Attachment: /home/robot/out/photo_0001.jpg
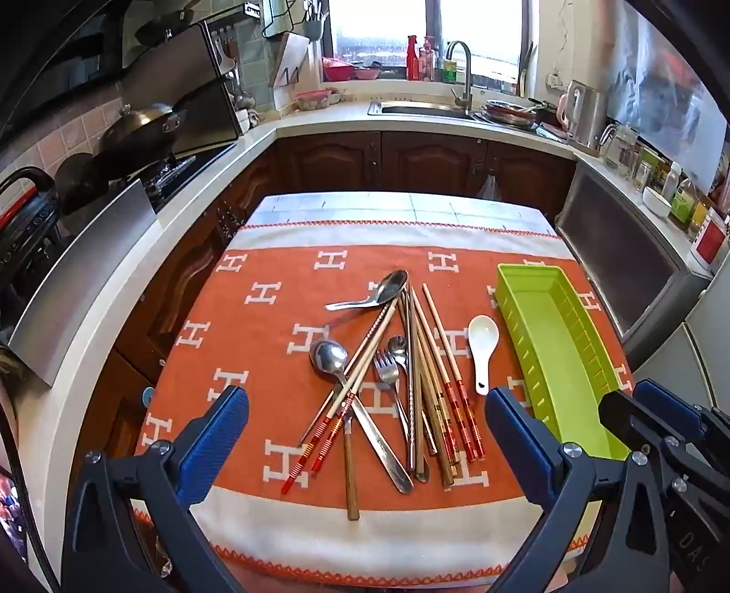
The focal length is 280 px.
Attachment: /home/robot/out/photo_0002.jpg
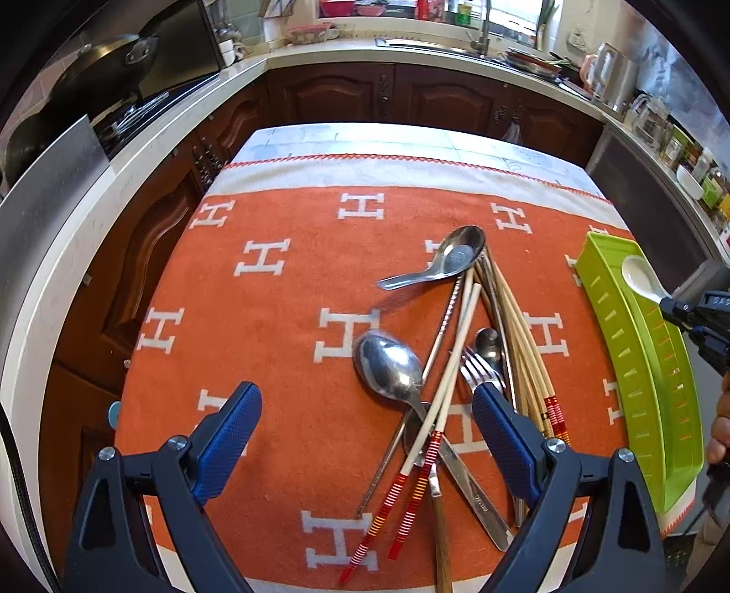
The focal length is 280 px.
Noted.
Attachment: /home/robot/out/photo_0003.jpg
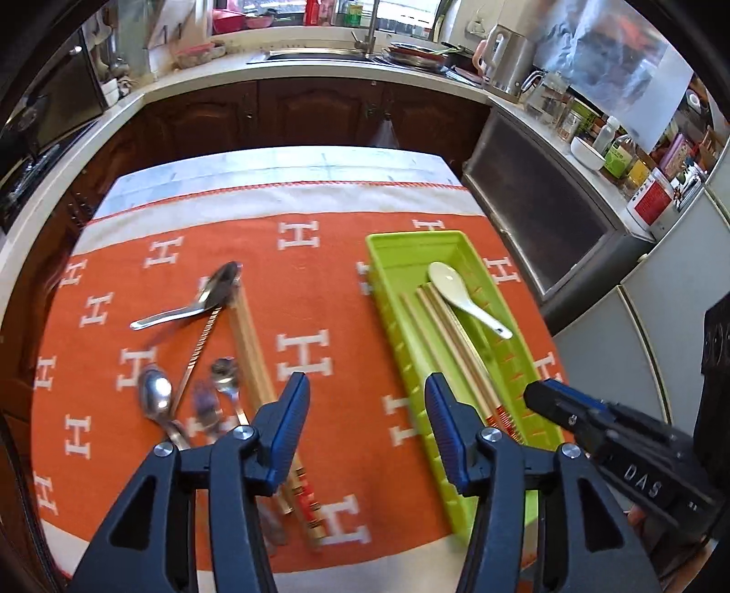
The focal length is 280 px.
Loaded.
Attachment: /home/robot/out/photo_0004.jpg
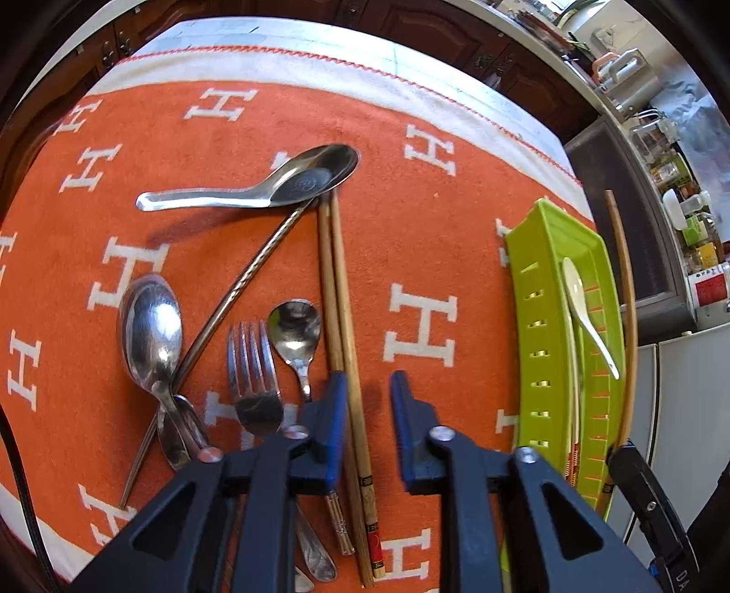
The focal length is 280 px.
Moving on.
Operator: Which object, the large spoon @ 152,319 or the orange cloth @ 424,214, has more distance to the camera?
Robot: orange cloth
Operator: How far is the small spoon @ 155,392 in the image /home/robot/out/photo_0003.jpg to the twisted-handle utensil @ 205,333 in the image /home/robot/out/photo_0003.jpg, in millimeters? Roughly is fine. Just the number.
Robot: 76
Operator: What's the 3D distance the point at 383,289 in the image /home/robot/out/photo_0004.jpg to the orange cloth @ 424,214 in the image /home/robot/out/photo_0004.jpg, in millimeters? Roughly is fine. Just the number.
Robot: 65
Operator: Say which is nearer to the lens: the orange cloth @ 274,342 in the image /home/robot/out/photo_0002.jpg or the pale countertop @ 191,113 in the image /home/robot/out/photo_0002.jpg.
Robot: orange cloth
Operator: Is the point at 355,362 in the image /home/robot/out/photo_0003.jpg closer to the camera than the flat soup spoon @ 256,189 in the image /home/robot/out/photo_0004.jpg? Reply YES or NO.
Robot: NO
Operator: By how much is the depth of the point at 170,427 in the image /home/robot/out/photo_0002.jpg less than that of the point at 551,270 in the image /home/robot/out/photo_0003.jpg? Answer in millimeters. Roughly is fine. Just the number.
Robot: 451
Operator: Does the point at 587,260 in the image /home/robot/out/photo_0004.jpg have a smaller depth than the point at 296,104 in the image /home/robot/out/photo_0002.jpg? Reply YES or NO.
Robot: YES
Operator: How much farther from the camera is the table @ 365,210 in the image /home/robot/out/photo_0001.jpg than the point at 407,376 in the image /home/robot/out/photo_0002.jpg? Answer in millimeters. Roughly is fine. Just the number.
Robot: 355
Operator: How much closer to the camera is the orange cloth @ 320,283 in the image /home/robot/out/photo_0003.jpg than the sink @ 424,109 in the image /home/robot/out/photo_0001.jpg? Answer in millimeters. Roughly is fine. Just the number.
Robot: 671
